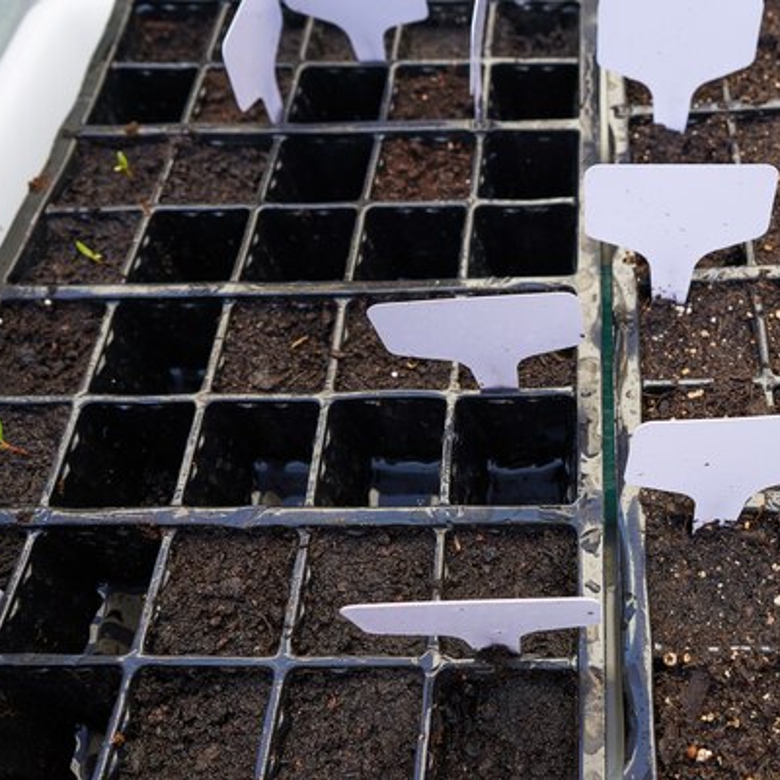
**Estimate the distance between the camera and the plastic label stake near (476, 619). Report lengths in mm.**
329

